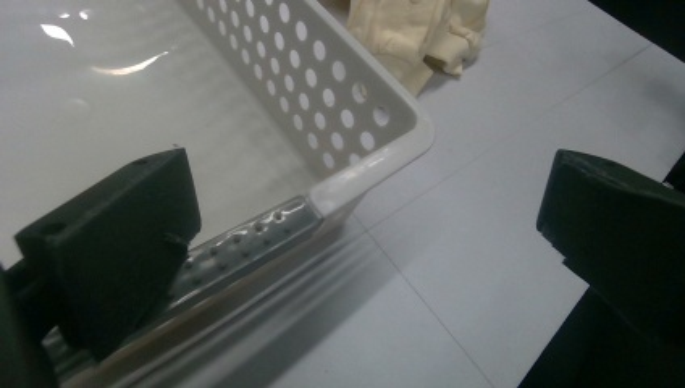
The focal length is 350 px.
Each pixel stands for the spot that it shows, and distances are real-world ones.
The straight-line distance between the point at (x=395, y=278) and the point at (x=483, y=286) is 0.055 metres.
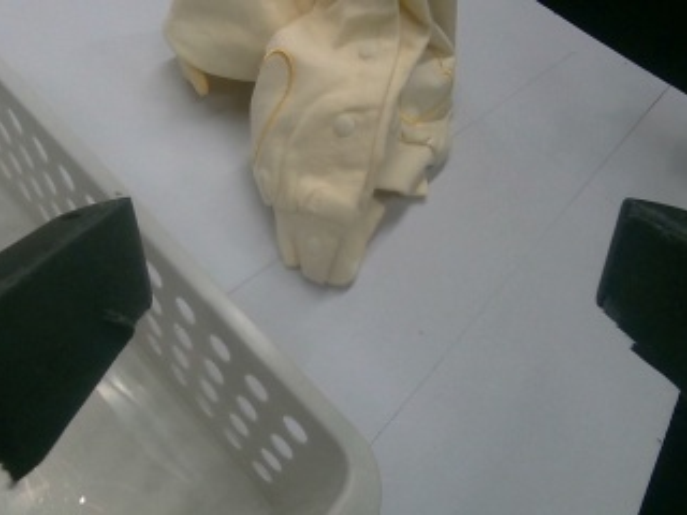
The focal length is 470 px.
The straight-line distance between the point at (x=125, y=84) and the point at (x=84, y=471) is 0.218 metres.
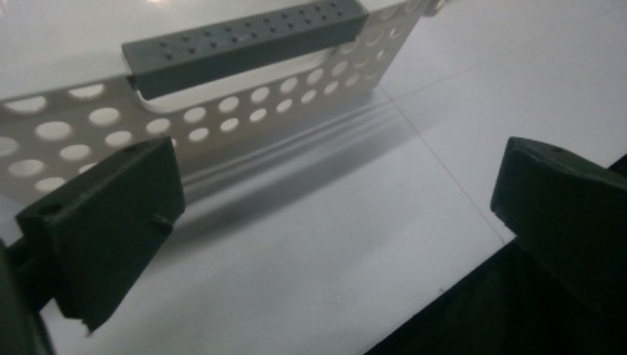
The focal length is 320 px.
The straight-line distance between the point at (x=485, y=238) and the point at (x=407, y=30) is 0.118 metres.
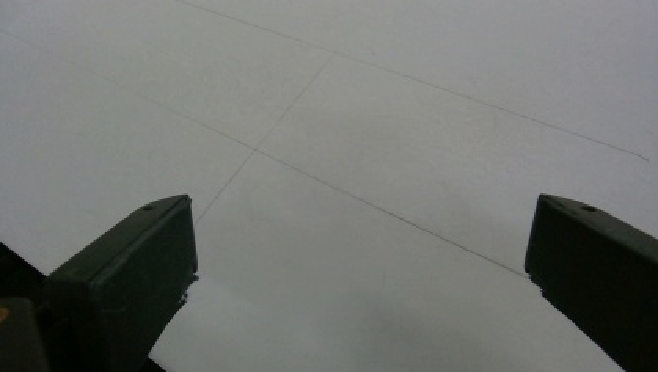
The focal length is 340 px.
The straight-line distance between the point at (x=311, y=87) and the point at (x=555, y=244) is 0.169 metres.
